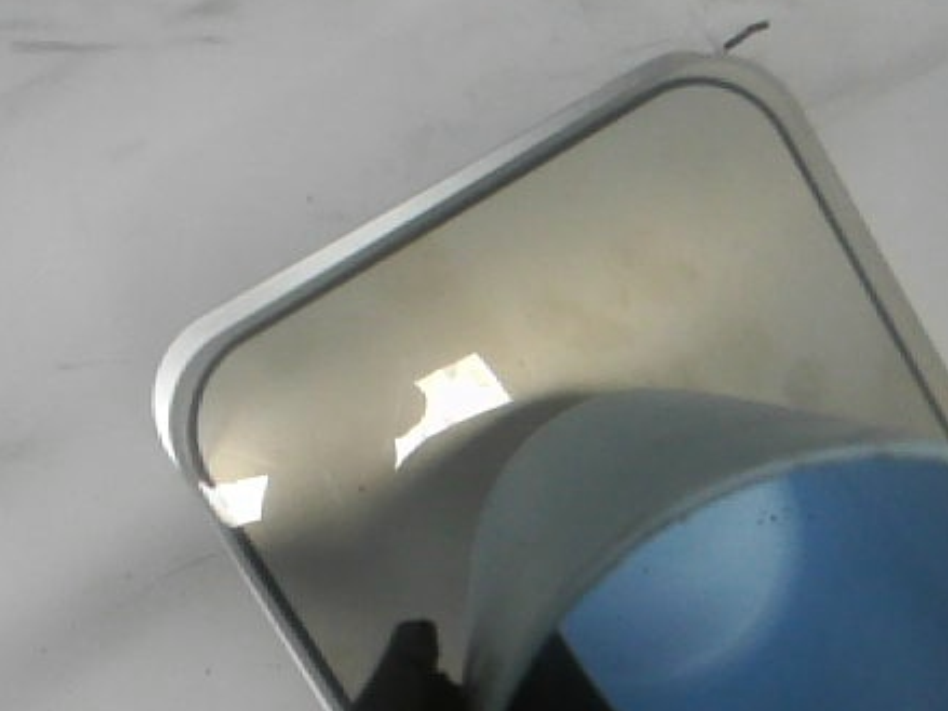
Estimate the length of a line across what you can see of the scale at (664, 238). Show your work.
Physical size ≈ 14.1 cm
Opposite edges: (245, 571), (863, 225)
Apparent size = √((863 − 245)² + (571 − 225)²) = 708 px
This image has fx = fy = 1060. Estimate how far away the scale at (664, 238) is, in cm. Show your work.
Distance = focal length × physical size ÷ apparent size = 1060 × 14.1 ÷ 708 = 21.1 cm
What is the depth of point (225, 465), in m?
0.20
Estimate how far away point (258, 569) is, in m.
0.20
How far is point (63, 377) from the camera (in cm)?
23.0
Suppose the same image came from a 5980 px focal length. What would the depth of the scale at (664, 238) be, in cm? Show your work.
Distance = focal length × physical size ÷ apparent size = 5980 × 14.1 ÷ 708 = 119.1 cm
